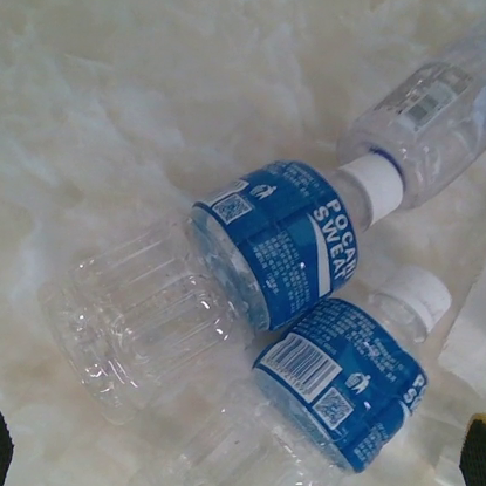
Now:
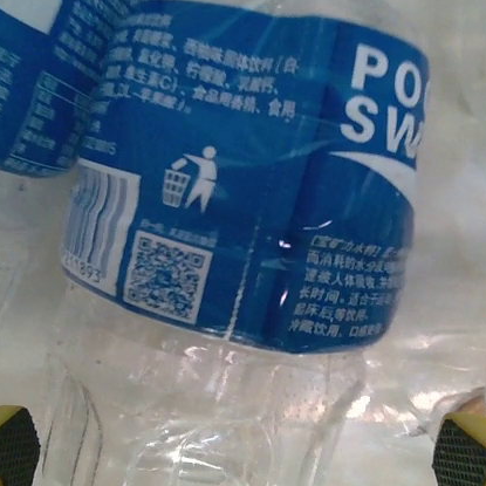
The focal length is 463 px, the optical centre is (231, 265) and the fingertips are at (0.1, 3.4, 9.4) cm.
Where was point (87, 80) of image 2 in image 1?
[328, 318]
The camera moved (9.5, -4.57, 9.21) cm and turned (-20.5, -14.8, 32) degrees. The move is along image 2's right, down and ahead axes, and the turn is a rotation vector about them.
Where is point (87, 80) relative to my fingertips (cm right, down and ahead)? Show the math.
Match in image 1: (328, 318)
Lens distortion: small
Corrected for the turn = (328, 318) rotated by (20.5, 14.8, -32) degrees = (432, 48)
Parallax in x = 432 - 87 = 345 px
Pixels from centre = 432 - 231 = 201 px
Depth = (focal length * move right - pixels from centre * move ahead) / parallax = (463 * 9.5 - 201 * 9.21) / 345 = (4398.5 - 1851.21) / 345 = 2547.29 / 345 = 7.4 cm
Right of the camera = (x - centre x) * depth / focal length = (87 - 231) * 7.4 / 463 = -2.3 cm
Down from the camera = (y - centre y) * depth / focal length = (80 - 265) * 7.4 / 463 = -3.0 cm
Offset = (right, down, depth) - fingertips = (-2.3, -3.0, 7.4) - (0.1, 3.4, 9.4) = (-2.4, -6.4, -2.0) cm
If I closed now, would that point be between the fingertips? no
